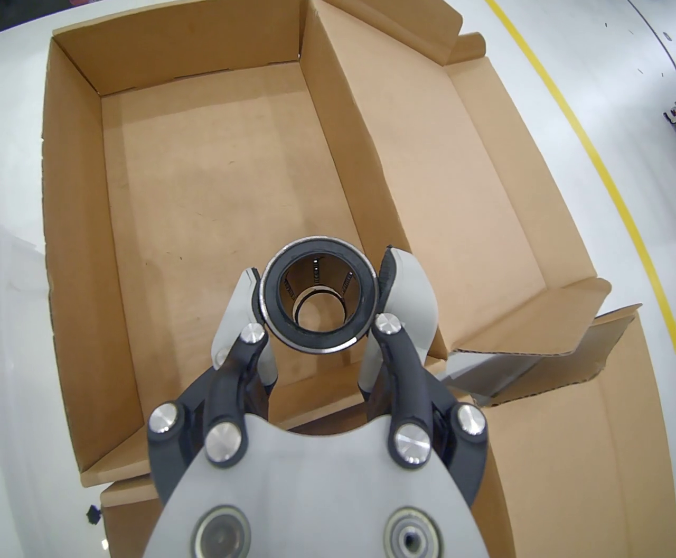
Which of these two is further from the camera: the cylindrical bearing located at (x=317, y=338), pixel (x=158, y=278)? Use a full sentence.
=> Of the cylindrical bearing located at (x=317, y=338) and pixel (x=158, y=278), the one sitting further away is pixel (x=158, y=278).
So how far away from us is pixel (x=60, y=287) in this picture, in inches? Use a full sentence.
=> From where the picture was taken, pixel (x=60, y=287) is about 5.5 in away.
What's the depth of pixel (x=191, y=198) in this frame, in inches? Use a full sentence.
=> From where the picture was taken, pixel (x=191, y=198) is about 8.6 in away.
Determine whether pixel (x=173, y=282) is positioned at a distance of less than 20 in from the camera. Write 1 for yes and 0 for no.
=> 1
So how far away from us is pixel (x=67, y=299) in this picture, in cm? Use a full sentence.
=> In this image, the depth of pixel (x=67, y=299) is roughly 14.3 cm.
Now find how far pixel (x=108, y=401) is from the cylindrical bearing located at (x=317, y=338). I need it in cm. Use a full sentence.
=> The direct distance between the cylindrical bearing located at (x=317, y=338) and pixel (x=108, y=401) works out to 15.4 cm.
